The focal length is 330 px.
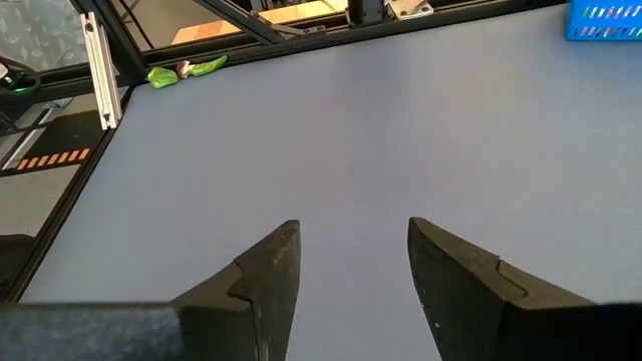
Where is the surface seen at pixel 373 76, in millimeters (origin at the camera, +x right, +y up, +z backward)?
(65, 128, -404)

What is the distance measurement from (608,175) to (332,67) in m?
0.315

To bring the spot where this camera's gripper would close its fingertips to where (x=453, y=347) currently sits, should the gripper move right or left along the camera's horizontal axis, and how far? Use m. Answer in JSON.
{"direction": "right", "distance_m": 0.021}

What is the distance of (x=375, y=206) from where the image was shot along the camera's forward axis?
277 mm

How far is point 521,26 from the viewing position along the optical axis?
0.423 metres

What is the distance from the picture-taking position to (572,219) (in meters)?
0.239

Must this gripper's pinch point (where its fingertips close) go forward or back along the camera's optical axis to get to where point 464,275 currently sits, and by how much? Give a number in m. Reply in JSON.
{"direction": "back", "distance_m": 0.039}

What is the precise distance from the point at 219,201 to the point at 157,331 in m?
0.288

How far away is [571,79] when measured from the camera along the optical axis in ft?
1.114

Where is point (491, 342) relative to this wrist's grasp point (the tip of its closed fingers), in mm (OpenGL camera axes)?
(22, -13, 47)

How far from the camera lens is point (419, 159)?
301 mm

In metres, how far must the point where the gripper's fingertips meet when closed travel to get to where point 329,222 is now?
0.166

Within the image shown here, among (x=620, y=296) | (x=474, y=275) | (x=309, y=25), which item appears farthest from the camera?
(x=309, y=25)

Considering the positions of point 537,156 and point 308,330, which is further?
point 537,156

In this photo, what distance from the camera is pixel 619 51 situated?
35.6cm

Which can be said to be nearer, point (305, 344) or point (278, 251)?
point (278, 251)

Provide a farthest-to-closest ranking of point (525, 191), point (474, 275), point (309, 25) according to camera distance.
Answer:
1. point (309, 25)
2. point (525, 191)
3. point (474, 275)

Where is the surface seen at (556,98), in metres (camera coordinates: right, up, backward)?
(0.237, 0.081, -0.324)

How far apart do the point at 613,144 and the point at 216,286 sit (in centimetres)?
34.9

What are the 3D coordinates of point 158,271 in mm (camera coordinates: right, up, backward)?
(-135, -77, -271)

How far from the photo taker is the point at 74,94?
0.501 meters

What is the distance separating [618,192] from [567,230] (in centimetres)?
5.8

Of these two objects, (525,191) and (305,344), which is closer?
(305,344)

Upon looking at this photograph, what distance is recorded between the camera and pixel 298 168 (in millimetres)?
321

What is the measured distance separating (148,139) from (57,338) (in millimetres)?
412

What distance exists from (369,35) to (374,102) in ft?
0.501

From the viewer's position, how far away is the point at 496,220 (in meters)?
0.249
